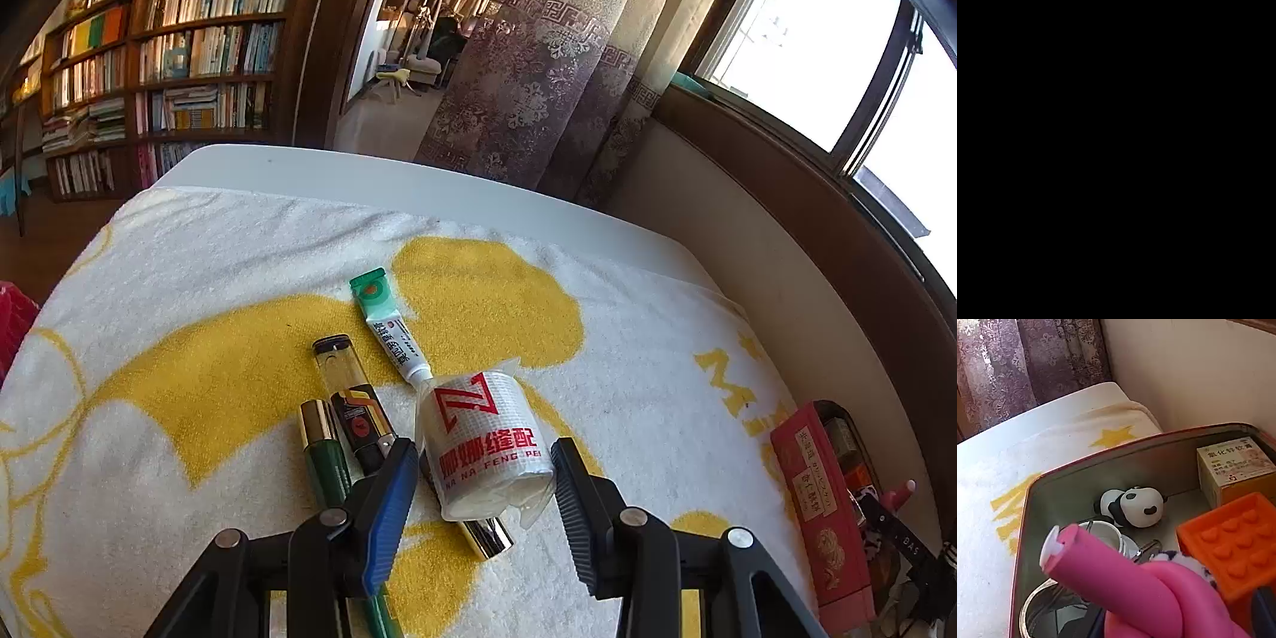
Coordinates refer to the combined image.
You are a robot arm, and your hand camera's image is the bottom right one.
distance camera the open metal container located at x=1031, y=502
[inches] 8 inches
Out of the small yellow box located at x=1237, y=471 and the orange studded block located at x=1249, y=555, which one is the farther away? The small yellow box
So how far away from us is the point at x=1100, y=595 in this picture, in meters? 0.07 meters
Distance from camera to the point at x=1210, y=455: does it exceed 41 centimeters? No
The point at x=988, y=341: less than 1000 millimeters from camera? Yes
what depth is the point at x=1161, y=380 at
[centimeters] 43 centimeters
